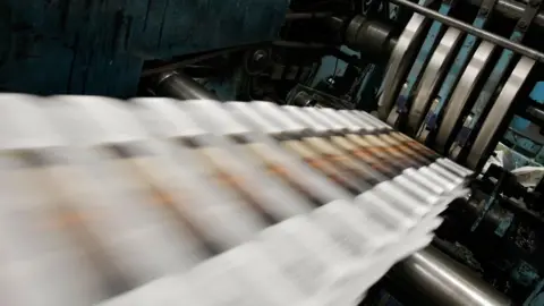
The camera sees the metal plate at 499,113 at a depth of 1.6 metres.
